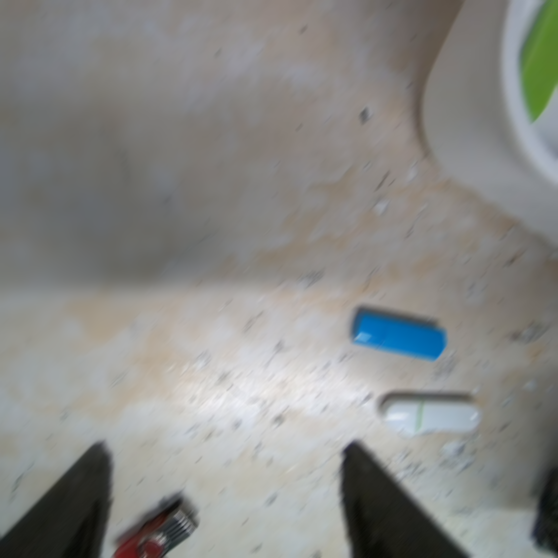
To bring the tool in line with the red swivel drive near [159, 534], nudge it left.
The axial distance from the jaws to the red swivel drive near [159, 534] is 4.0 cm.
